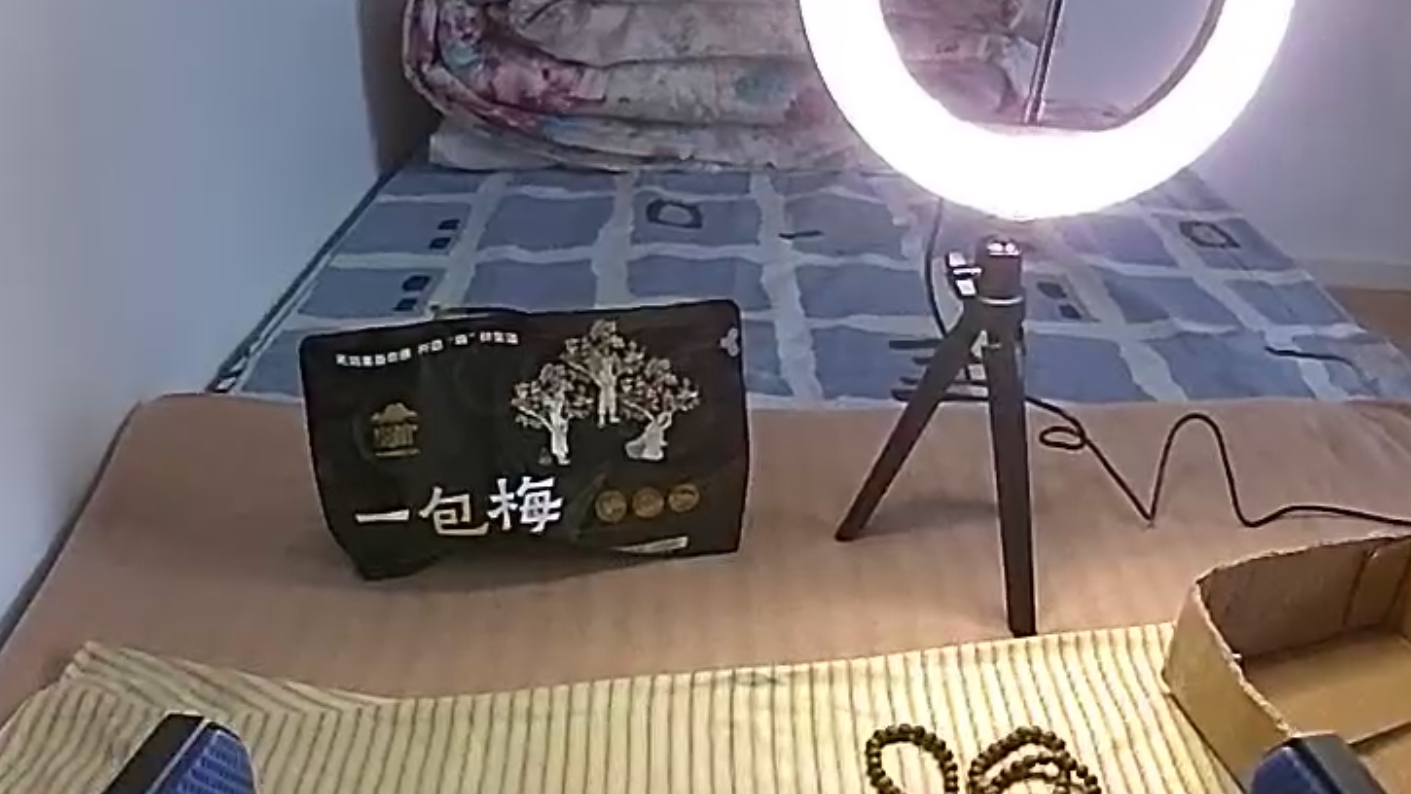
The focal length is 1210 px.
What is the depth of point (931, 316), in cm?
101.9
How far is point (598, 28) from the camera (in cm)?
128.4
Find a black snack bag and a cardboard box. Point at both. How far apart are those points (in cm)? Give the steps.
Black snack bag: at (468, 425), depth ≈ 61.5 cm
Cardboard box: at (1388, 645), depth ≈ 57.7 cm
Gap in the image plane ≈ 50.9 cm
Depth gap = 61.5 - 57.7 = 3.8 cm
Total distance = √(gap in the image plane² + depth gap²) = √(50.9² + 3.8²) = 51.0 cm
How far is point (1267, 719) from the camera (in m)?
0.459
